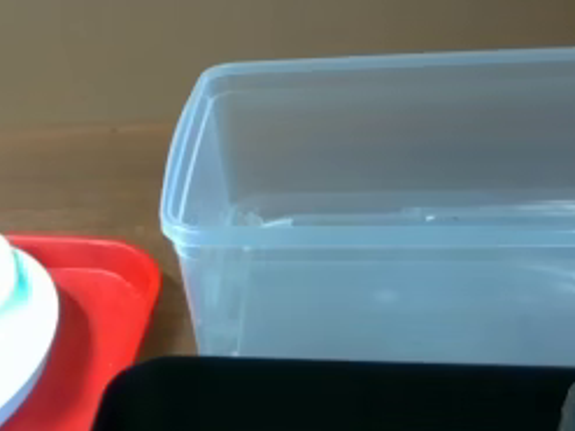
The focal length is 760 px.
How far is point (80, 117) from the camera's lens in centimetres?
62.9

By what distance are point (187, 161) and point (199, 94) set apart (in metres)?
0.07

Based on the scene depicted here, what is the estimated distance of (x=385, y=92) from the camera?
43.6 cm

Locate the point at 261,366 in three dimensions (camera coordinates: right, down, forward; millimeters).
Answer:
(-11, 61, 314)

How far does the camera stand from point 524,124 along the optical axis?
44.9cm

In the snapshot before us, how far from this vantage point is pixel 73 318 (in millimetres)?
405

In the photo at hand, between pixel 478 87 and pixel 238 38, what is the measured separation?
0.23 meters

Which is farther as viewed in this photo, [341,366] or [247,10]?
[247,10]

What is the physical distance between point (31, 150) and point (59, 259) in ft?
0.58

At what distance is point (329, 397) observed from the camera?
0.32m

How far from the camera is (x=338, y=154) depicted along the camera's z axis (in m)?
0.46

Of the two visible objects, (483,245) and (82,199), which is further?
(82,199)

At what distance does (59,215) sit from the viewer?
0.50m

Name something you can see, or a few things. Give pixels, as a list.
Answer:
- clear tub [527, 210]

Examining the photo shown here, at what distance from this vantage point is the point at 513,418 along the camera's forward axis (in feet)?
1.05

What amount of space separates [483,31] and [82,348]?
39.9 centimetres

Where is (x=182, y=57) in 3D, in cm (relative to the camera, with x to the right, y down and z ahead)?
(-8.6, -13.0, 60.5)

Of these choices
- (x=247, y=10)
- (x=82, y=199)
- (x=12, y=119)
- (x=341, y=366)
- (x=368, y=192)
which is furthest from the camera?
(x=12, y=119)
